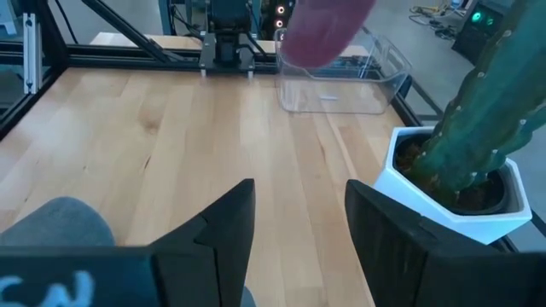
<question>Which has more distance from the camera: point (107, 165) or point (98, 75)?</question>
<answer>point (98, 75)</answer>
<question>Please report the distance between the lens and point (61, 220).</question>
<answer>~30.1 cm</answer>
<question>Along the viewing direction, how far away is point (230, 77)?</question>
<answer>~63.8 cm</answer>
<question>is point (358, 148) more distant from the lens than point (136, 86)</question>
<answer>no</answer>
<question>If I'm looking through this camera, how far away is point (391, 86)?</question>
<answer>~54.5 cm</answer>
<question>What's the distance between point (136, 86) and point (391, 86)?</question>
<answer>~52.0 cm</answer>
